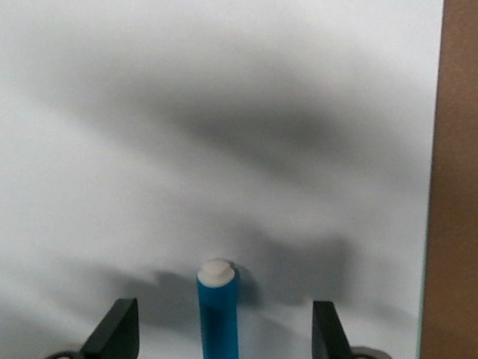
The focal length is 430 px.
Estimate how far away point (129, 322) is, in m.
0.146
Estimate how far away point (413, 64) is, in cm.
16.0
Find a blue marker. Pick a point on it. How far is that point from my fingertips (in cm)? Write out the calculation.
Where the fingertips would meet: at (228, 321), depth ~ 16.4 cm
Blue marker: at (217, 280), depth ~ 17.4 cm
Ahead = object depth - fingertip depth = 17.4 - 16.4 = 1.0 cm
Right of the fingertips ~ -0.5 cm
Down from the fingertips ~ -1.3 cm
Distance = sqrt(ahead**2 + right**2 + down**2) = sqrt(1.0**2 + (-0.5)**2 + (-1.3)**2) = 1.7 cm
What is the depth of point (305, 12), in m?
0.158
